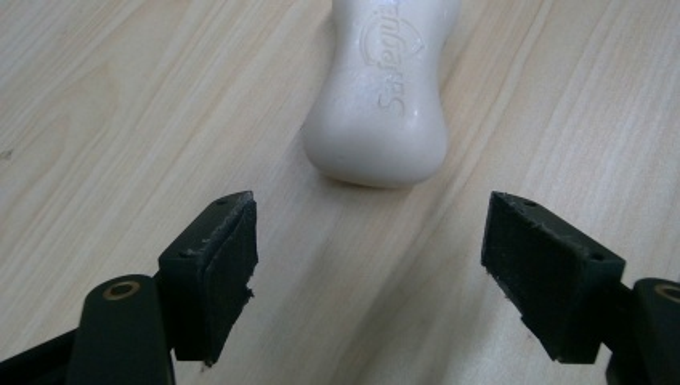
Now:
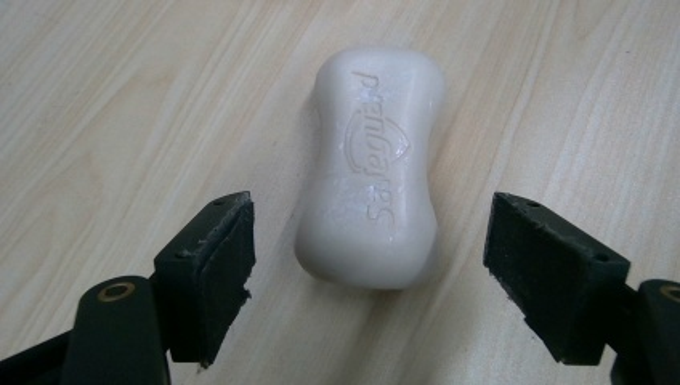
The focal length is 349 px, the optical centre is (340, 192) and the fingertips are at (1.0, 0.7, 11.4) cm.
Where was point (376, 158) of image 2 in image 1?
[390, 54]
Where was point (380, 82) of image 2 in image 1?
out of view
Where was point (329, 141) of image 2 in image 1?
[345, 40]
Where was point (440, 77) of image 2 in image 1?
out of view
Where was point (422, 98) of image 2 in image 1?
[438, 5]
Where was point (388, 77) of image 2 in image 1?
out of view
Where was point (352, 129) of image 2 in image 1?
[368, 27]
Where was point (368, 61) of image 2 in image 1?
out of view
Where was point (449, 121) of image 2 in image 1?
[461, 45]
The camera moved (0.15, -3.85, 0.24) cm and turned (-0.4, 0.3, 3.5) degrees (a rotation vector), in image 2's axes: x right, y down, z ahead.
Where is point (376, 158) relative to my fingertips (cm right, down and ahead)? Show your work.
In image 1: (390, 54)
Lens distortion: small
Without the rotation = (390, 54) rotated by (0.4, -0.3, -3.5) degrees = (380, 49)
Parallax in y = 49 - 158 = -109 px
Pixels from centre = 49 - 192 = -143 px
Depth = (focal length · move down - pixels from centre · move ahead) / parallax = (349 · (-3.85) - (-143) · 0.24) / (-109) = (-1343.65 - (-34.32)) / (-109) = -1309.33 / (-109) = 12.0 cm
Right of the camera = (x - centre x) · depth / focal length = (376 - 340) · 12.0 / 349 = 1.2 cm
Down from the camera = (y - centre y) · depth / focal length = (158 - 192) · 12.0 / 349 = -1.2 cm
Offset = (right, down, depth) - fingertips = (1.2, -1.2, 12.0) - (1.0, 0.7, 11.4) = (0.2, -1.9, 0.6) cm
Is that point where the fingertips would close? maybe
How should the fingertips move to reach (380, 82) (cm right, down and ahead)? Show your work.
In image 1: out of view, so can't triangulate
Estimated depth ≈ 12.6 cm
Right of the camera = (x - centre x) · depth / focal length = (380 - 340) · 12.6 / 349 = 1.4 cm
Down from the camera = (y - centre y) · depth / focal length = (82 - 192) · 12.6 / 349 = -4.0 cm
Offset = (right, down, depth) - fingertips = (1.4, -4.0, 12.6) - (1.0, 0.7, 11.4) = (0.4, -4.7, 1.2) cm
Is that point where the fingertips would close? no
